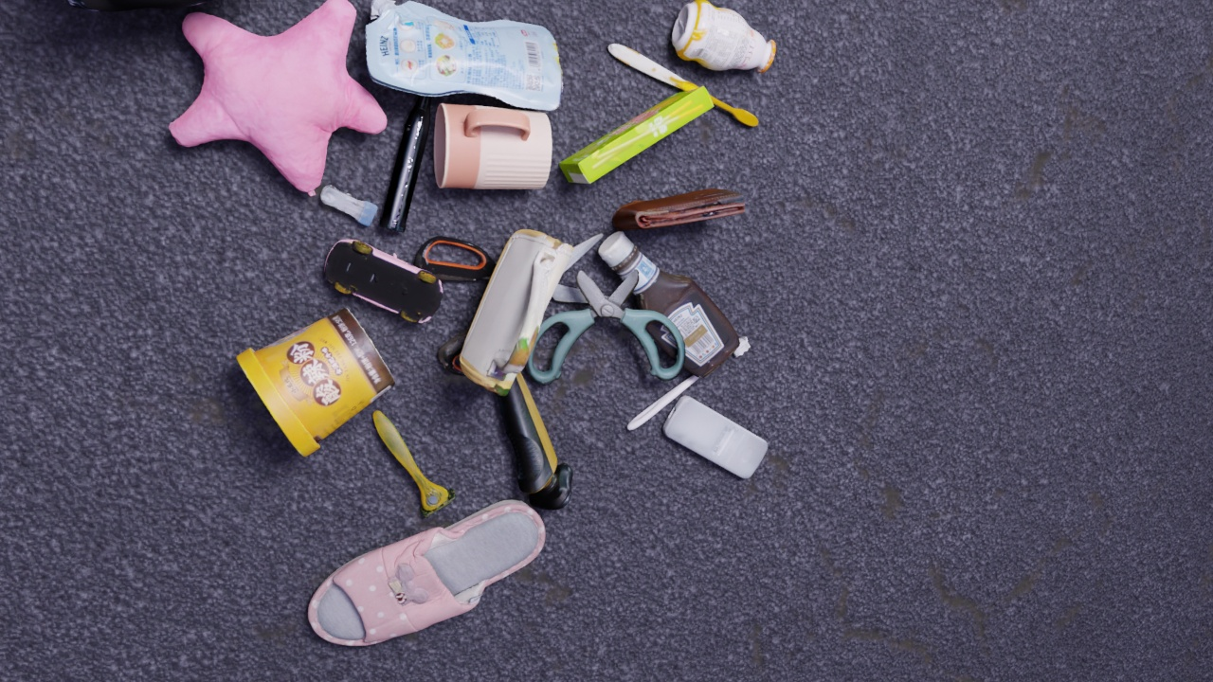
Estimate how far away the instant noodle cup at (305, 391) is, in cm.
86.3
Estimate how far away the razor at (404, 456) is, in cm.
95.0
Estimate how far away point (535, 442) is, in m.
0.944
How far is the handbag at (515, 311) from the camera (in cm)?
84.9
